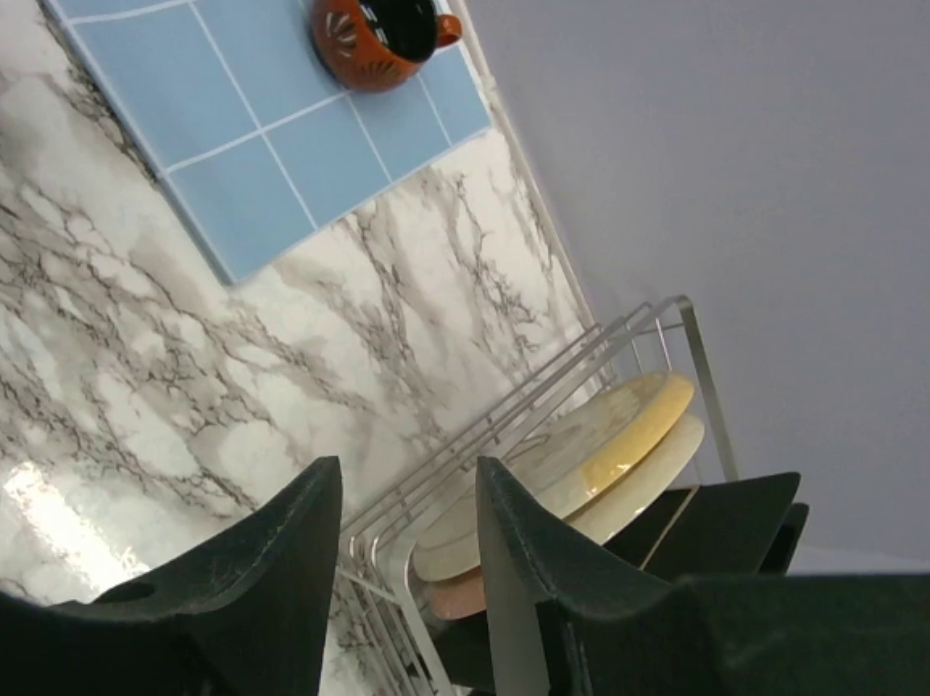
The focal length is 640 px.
Prompt: In this wrist-cam shot, is the mug on the left or the right side of the fingers?
Response: left

Prompt: Relative to the gripper, how far over to the left or right is the cream-yellow plate at (566, 464)?
Response: right: 3.0 in

Prompt: In gripper-forward terms, how far away is the mug from the tips?
Response: about 13.6 in

